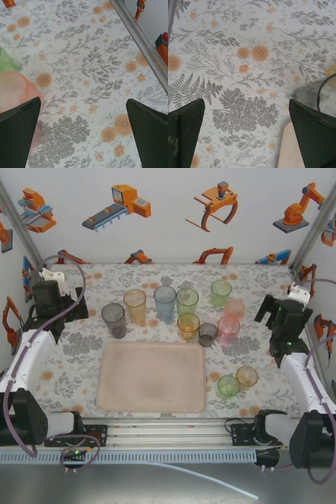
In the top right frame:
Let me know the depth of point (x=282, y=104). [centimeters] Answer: 32.9 cm.
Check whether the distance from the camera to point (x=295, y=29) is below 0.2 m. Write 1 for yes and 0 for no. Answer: 0
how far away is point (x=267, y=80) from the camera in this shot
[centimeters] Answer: 33.2 cm.
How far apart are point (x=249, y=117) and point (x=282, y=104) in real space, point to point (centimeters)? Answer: 8.3 cm.
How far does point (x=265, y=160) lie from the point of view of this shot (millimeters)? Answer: 318 mm.
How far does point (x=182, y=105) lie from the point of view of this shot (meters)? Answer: 0.321 m.
